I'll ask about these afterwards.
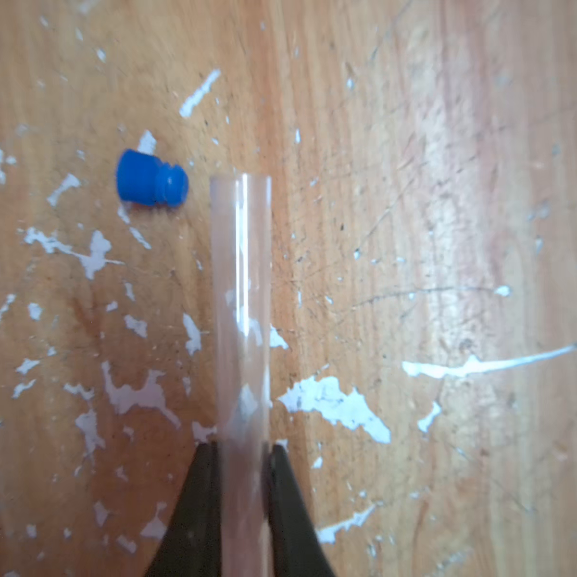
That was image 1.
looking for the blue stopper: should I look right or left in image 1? left
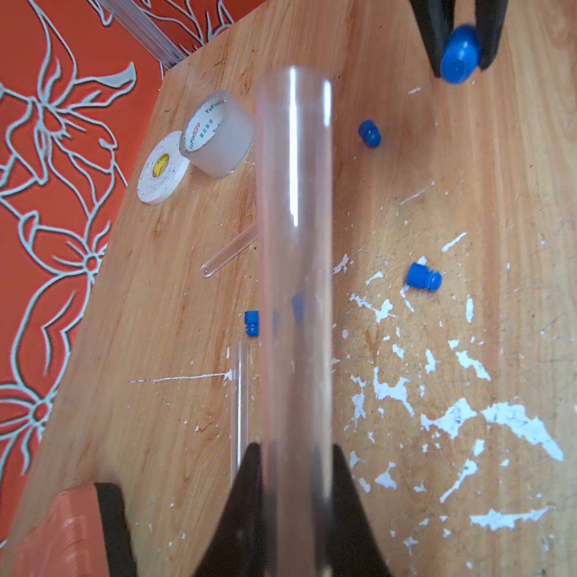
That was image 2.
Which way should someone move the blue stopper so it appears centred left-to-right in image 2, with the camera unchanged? left
